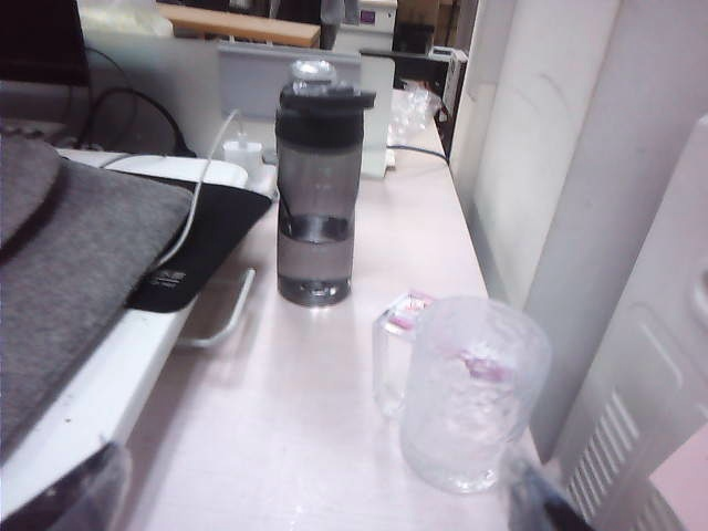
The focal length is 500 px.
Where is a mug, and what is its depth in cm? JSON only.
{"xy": [470, 392], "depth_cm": 27.6}
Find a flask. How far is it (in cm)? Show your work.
Location: (318, 187)
Endpoints: (300, 304), (330, 67)
Span in the image = √((330 − 300)² + (304 − 67)²) = 239 px
True span ≈ 20.5 cm
Depth = focal length × true span / span in the image = 500 × 20.5 / 239 = 42.9 cm
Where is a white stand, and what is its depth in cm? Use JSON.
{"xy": [83, 415], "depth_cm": 26.7}
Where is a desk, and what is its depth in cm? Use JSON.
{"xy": [320, 387], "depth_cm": 37.5}
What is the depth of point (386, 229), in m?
0.61
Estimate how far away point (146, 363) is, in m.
0.31
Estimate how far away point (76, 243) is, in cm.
38.2
